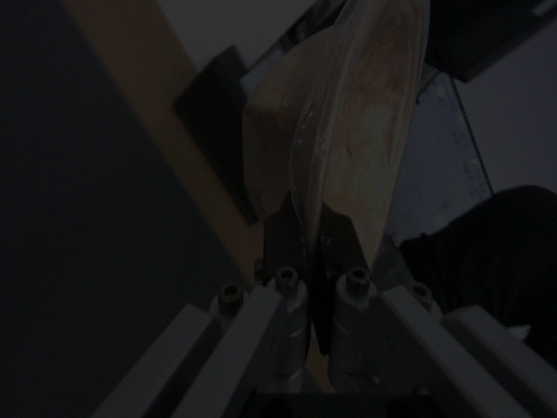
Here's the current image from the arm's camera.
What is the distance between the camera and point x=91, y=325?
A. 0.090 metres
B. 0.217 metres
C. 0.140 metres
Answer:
B
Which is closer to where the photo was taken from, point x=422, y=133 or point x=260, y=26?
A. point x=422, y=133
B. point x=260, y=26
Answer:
B
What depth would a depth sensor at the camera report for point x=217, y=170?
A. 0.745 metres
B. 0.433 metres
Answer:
B
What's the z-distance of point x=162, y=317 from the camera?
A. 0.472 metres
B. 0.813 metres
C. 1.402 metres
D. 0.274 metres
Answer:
D
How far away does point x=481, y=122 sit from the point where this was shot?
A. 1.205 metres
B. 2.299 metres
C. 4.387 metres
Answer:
B
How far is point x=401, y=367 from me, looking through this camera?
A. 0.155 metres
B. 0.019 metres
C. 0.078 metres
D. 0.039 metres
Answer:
C
